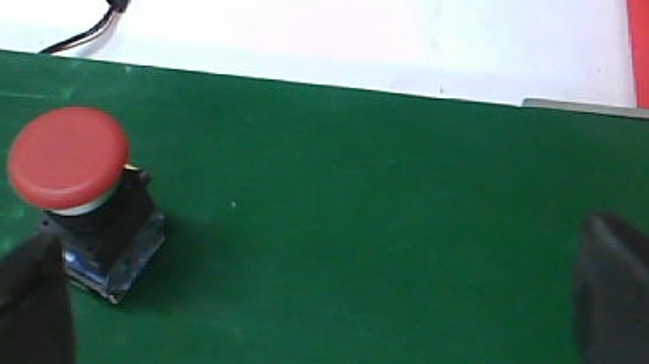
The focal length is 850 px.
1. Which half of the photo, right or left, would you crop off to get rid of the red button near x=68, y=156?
Left.
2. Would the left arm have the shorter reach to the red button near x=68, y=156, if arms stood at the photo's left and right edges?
Yes.
